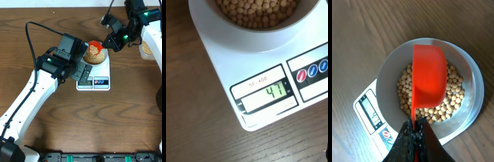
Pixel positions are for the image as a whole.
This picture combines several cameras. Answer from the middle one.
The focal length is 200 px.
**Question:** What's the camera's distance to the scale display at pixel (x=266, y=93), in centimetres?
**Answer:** The camera is separated from the scale display at pixel (x=266, y=93) by 24.6 centimetres.

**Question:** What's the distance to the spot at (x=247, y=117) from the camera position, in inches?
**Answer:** The distance between the lens and the spot at (x=247, y=117) is 9.7 inches.

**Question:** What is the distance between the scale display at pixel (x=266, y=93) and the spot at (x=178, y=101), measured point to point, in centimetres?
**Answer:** In the real scene, the scale display at pixel (x=266, y=93) and the spot at (x=178, y=101) are separated by 11.2 centimetres, point to point.

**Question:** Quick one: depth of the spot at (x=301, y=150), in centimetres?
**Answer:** From the lens, the spot at (x=301, y=150) is about 26.9 centimetres away.

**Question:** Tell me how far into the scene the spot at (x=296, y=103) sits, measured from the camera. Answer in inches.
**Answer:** From where the picture was taken, the spot at (x=296, y=103) is about 9.8 inches away.

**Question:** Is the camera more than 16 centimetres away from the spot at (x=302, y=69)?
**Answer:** yes

